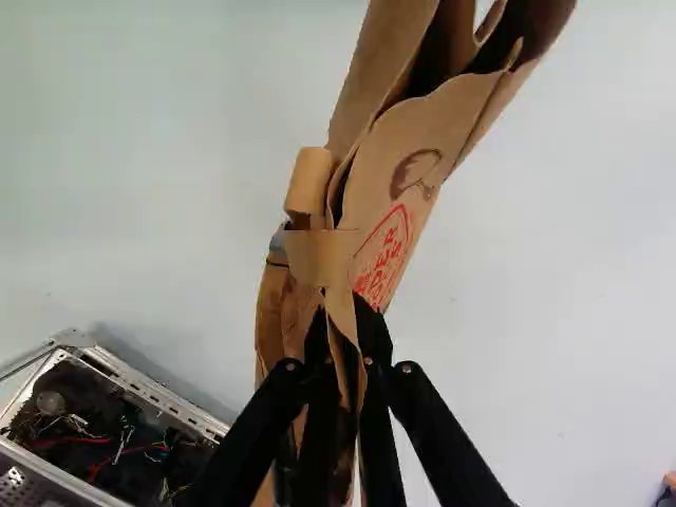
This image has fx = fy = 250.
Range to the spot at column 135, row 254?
The range from the camera to the spot at column 135, row 254 is 58.4 centimetres.

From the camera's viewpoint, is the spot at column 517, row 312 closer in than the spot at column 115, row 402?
no

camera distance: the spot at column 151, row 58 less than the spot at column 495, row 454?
yes

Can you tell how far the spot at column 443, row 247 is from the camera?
Relative to the camera, the spot at column 443, row 247 sits at a depth of 73.2 centimetres.

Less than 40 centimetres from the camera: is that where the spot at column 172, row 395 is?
no

